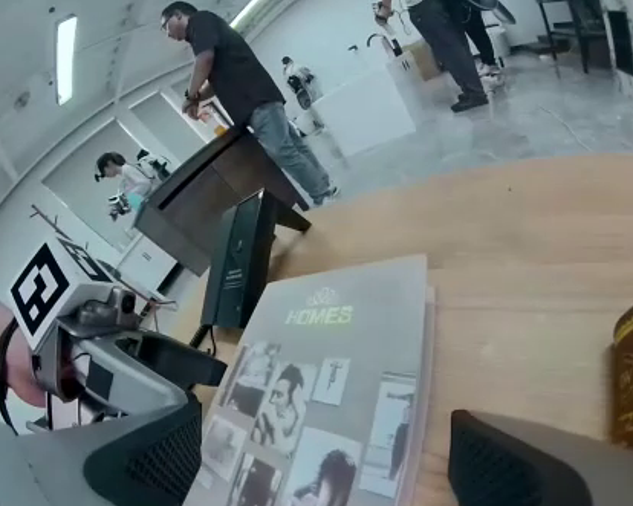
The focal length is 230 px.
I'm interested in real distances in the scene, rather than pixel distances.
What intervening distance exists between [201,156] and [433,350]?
1.317 metres

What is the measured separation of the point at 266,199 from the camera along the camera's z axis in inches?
12.28

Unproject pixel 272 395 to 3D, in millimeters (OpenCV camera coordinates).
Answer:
(-31, 96, 137)

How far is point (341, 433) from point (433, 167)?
1.370m

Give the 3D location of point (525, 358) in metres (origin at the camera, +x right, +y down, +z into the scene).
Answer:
(0.121, 0.056, 0.094)

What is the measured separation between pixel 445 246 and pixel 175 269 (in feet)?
12.104

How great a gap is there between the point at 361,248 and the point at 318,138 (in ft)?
12.953

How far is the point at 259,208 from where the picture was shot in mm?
304

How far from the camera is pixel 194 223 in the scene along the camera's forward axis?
1.062 meters

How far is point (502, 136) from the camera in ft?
3.347

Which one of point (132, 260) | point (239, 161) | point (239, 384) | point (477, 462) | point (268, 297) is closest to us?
point (477, 462)

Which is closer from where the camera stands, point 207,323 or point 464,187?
point 464,187

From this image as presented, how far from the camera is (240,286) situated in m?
0.278

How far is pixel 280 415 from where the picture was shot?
121mm

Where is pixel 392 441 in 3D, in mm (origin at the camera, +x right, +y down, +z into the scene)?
(34, 83, 78)

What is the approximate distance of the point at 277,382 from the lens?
0.142 metres

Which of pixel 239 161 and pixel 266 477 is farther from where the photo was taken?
pixel 239 161

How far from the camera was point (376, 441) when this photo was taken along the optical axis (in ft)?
0.266

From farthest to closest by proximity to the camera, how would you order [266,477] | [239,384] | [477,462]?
[239,384] → [266,477] → [477,462]

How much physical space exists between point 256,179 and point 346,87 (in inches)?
42.96

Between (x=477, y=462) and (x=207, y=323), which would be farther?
(x=207, y=323)

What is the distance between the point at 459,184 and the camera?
239 millimetres

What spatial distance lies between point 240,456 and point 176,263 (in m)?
3.662
